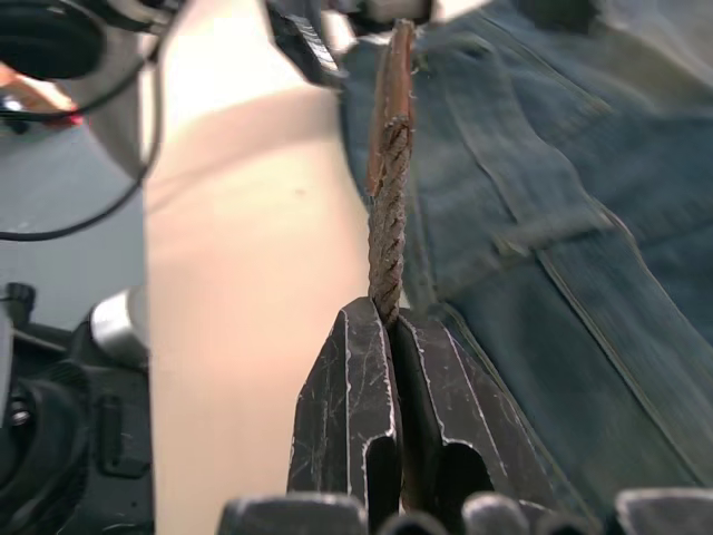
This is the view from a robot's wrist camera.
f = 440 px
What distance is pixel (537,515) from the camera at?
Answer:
The depth is 2.1 in.
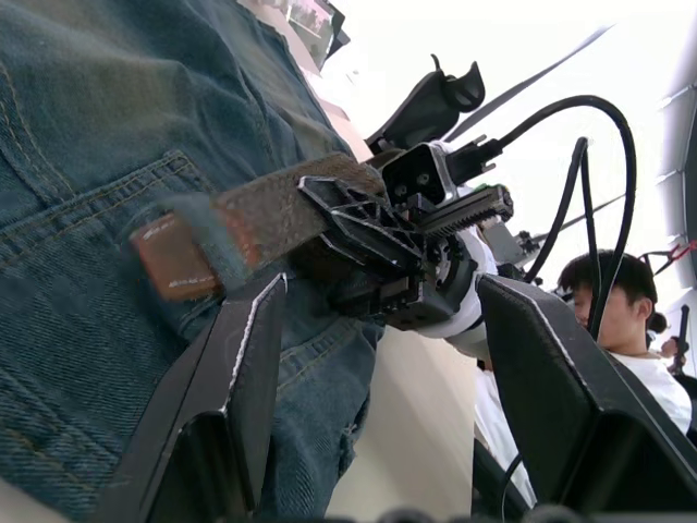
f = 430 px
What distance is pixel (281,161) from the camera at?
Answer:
The depth is 13.3 in.
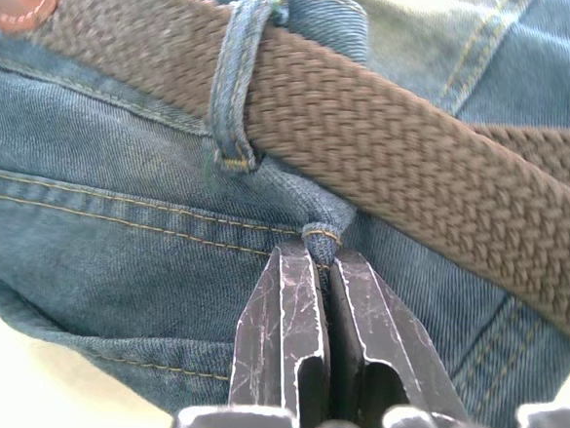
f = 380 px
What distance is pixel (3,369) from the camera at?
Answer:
The depth is 4.7 in.
